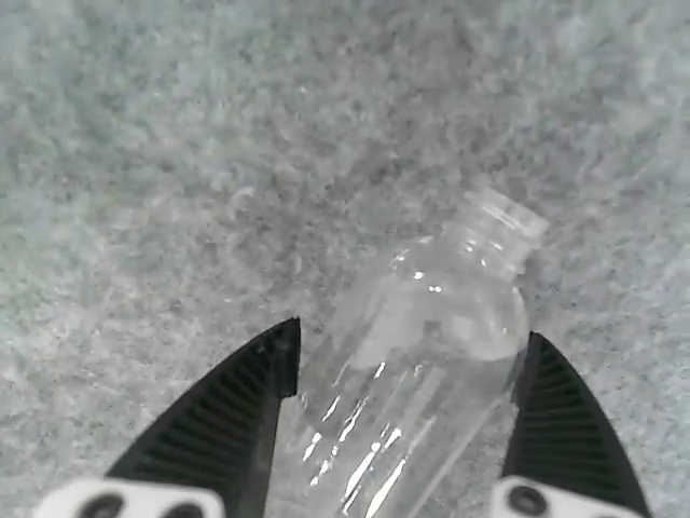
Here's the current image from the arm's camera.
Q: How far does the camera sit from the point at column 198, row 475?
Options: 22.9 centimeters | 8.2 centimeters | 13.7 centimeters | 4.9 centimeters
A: 8.2 centimeters
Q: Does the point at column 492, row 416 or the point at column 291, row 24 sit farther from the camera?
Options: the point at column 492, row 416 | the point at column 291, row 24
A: the point at column 492, row 416
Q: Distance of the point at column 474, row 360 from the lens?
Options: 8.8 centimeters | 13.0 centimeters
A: 13.0 centimeters
